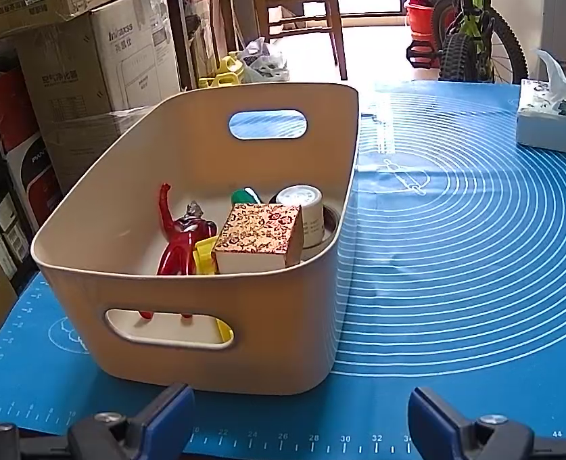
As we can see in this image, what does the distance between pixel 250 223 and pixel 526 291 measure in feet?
0.747

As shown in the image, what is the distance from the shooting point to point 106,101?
3.661 ft

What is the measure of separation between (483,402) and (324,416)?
0.105 metres

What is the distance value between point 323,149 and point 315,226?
0.128 m

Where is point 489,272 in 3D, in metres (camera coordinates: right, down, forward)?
(0.173, 0.034, 0.400)

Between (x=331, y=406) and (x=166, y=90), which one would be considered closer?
(x=331, y=406)

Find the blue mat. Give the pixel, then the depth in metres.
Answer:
(473, 252), 0.425 metres

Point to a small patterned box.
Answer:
(259, 237)

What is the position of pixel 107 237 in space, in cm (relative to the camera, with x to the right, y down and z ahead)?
(-14.3, 0.4, 39.5)

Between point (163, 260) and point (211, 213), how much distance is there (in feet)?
0.339

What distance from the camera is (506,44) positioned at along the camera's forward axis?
151.3cm

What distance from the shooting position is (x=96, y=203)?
1.255ft

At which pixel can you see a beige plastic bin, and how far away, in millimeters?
[141, 278], 258 millimeters

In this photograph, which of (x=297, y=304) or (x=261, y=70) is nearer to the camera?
(x=297, y=304)

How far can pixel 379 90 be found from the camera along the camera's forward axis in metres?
0.779

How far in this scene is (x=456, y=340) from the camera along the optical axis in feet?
1.125

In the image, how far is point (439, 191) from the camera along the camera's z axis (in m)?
0.513

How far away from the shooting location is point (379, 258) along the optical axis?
43.3 cm

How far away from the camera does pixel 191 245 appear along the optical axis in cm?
44.5

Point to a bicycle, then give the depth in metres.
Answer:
(465,14), 1.130 metres

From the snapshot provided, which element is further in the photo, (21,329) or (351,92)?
(351,92)

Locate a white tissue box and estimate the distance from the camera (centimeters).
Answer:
(550, 122), 55.3 centimeters

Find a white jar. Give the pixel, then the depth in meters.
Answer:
(303, 210), 0.395 meters
